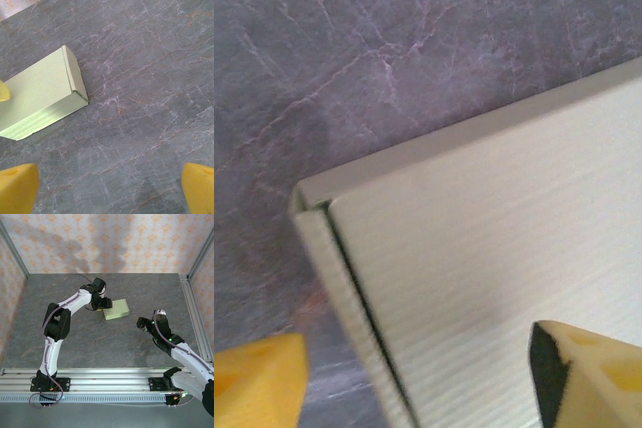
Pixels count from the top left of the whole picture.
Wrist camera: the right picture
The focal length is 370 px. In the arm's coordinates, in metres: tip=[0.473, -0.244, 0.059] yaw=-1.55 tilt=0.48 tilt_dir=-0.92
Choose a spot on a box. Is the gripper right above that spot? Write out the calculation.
Box: at (529, 250)
Going straight down, the gripper lands at: (417, 340)
Error right in the picture: about 0.031 m
Error up in the picture: about 0.020 m
Picture right, in the arm's axes = (cos(yaw), sin(yaw)) = (cos(-1.55), sin(-1.55)) = (0.021, -1.000)
Picture up, in the arm's axes = (-sin(yaw), cos(yaw)) = (1.000, 0.021)
Move = error right * picture right + error up * picture up = 0.031 * (0.021, -1.000) + 0.020 * (1.000, 0.021) = (0.021, -0.031) m
Goal = tip + move = (0.473, -0.244) + (0.021, -0.031) = (0.494, -0.275) m
Length of the move = sqrt(0.021^2 + (-0.031)^2) = 0.037 m
Lined up (within 0.02 m)? 0.037 >= 0.02, so no
